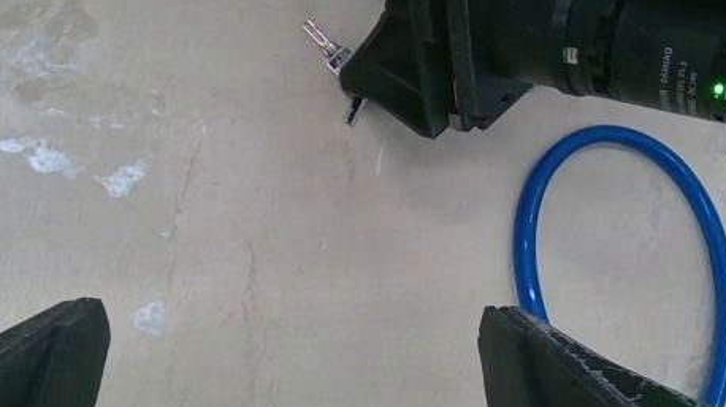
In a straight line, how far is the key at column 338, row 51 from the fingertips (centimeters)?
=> 27.3 centimetres.
